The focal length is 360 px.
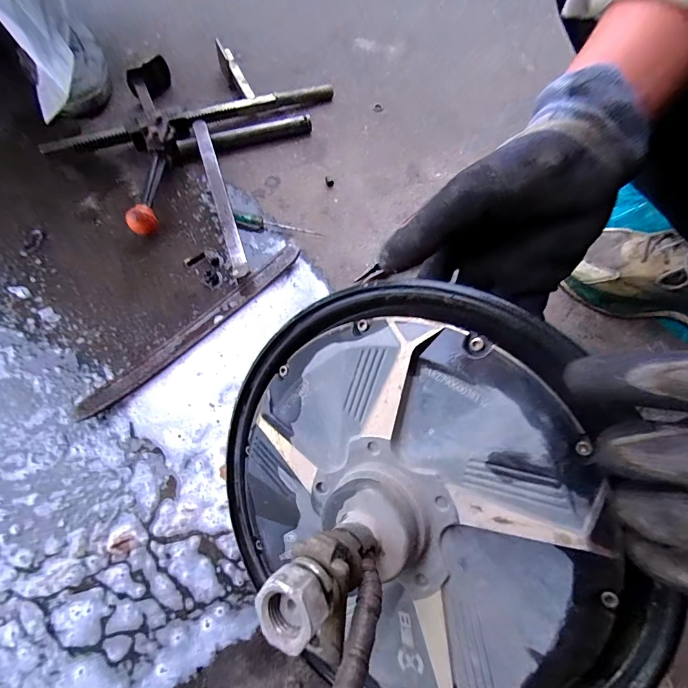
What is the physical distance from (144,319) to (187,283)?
2.36 inches

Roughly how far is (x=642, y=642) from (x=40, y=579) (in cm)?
40.4

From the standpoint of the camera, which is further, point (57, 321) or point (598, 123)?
point (57, 321)

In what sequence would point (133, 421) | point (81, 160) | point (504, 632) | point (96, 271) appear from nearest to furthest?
point (504, 632) < point (133, 421) < point (96, 271) < point (81, 160)

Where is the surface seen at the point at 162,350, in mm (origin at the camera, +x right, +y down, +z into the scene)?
(-189, 7, 381)

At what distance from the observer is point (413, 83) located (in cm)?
59.7

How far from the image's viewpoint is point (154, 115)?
46.5 cm

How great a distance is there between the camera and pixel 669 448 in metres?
0.129

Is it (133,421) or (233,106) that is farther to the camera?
(233,106)

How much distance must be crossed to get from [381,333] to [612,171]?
0.508 ft

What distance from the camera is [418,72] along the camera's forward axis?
23.98 inches

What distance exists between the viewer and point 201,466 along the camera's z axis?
343mm

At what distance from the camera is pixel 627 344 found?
41.1 centimetres

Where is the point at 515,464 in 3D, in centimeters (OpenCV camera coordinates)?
(8.0, 5.6, 16.9)

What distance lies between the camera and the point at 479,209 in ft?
0.659

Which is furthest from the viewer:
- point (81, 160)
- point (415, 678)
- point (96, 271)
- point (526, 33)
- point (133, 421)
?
point (526, 33)

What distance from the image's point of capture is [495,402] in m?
0.176

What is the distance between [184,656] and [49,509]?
6.61 inches

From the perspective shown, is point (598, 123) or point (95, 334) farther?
point (95, 334)

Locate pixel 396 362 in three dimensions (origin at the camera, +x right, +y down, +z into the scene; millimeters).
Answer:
(28, 10, 195)

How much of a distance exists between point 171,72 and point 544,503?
70.7cm

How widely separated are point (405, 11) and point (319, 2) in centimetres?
15.3

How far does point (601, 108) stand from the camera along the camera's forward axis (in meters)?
0.191
